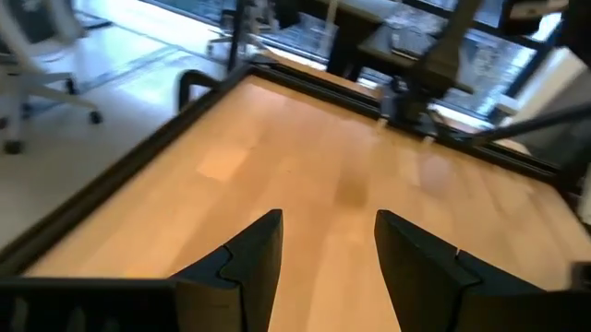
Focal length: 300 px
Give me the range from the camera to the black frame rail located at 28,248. roughly 0.251 m
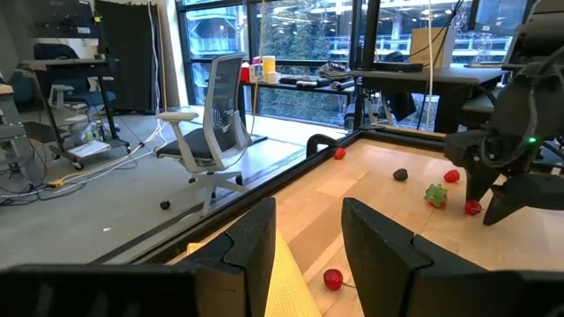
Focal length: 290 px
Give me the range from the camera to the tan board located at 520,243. roughly 0.385 m
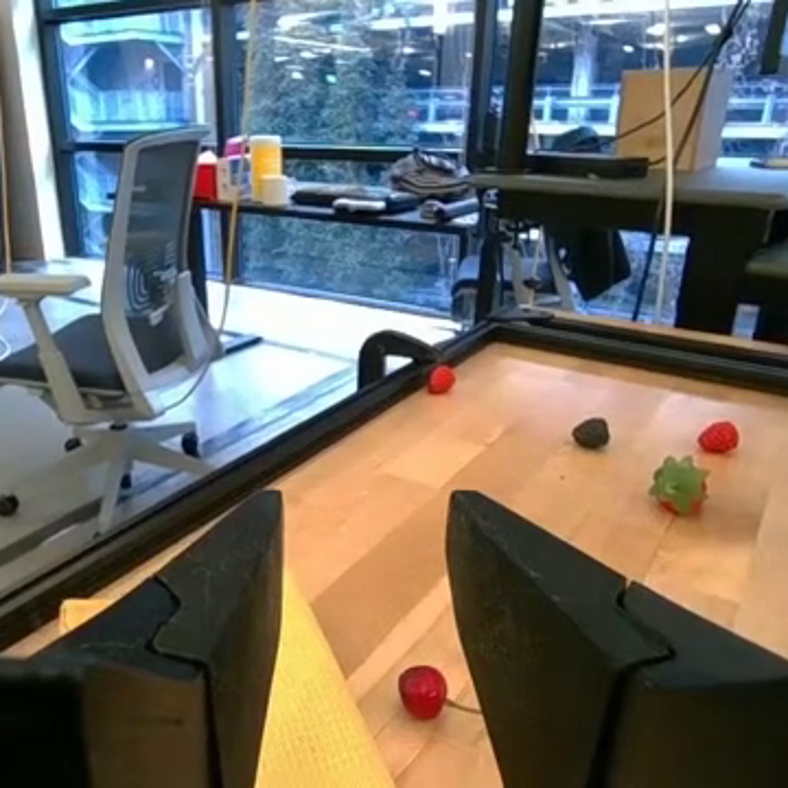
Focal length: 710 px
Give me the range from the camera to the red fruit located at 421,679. roughly 0.317 m
